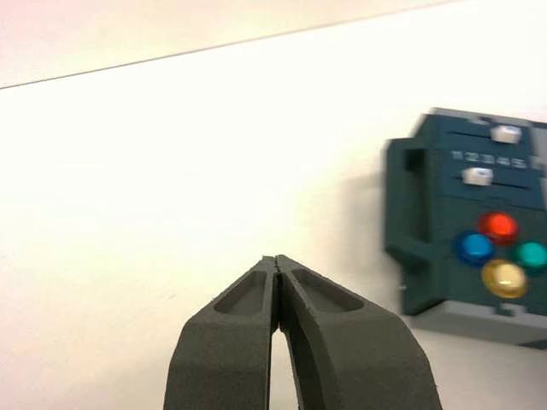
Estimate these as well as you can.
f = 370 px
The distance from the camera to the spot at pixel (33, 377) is 344 millimeters.
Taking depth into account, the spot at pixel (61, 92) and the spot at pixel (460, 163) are 510 millimeters apart.
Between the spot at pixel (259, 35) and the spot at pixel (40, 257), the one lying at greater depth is the spot at pixel (259, 35).
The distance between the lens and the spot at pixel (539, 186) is 364 millimeters.
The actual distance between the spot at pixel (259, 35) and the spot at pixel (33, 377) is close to 511 millimeters.
